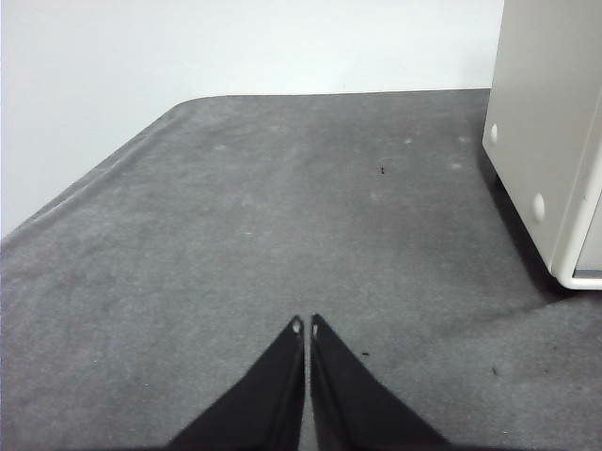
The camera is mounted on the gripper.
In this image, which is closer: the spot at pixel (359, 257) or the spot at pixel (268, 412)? the spot at pixel (268, 412)
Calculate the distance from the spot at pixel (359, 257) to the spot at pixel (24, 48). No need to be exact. 69 cm
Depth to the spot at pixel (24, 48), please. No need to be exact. 69 cm
